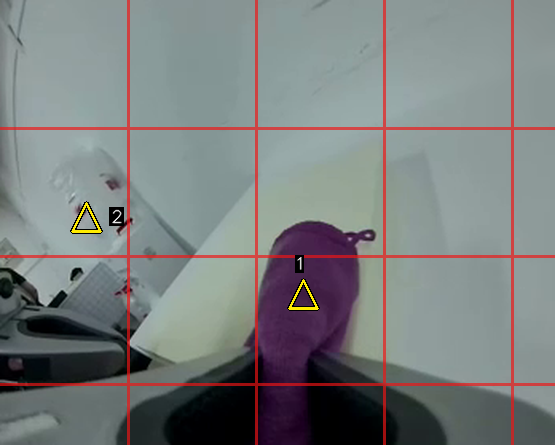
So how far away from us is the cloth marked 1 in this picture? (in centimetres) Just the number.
9.0
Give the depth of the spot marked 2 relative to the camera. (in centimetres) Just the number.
102.7
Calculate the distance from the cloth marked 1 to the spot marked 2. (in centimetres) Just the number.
134.9
